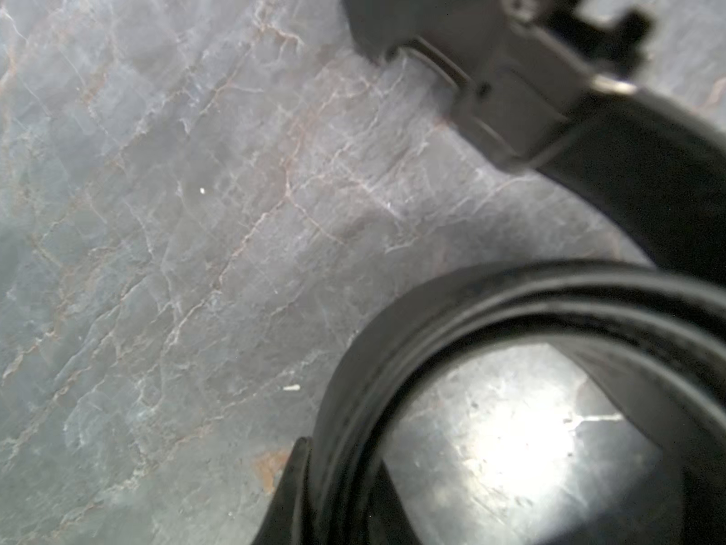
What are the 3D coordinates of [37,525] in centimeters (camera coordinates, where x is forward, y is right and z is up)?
(10.3, -12.5, -9.1)

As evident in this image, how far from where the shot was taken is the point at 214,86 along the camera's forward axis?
105 millimetres

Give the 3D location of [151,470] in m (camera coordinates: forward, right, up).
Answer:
(0.102, -0.076, -0.067)

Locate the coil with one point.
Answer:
(514, 303)

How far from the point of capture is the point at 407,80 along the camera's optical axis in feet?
0.34

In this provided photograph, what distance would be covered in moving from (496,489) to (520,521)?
11 millimetres

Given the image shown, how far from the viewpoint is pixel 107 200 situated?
106 millimetres

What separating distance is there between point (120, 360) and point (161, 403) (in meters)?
0.02

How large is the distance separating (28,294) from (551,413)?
0.623 feet

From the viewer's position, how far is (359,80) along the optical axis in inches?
4.05

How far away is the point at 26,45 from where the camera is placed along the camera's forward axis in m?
0.11

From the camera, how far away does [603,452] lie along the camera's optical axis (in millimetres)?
96

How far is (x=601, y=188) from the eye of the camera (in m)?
0.09

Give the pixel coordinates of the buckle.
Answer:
(505, 94)

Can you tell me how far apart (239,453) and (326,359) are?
4.4cm

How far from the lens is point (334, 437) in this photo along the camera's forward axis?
7.2 cm
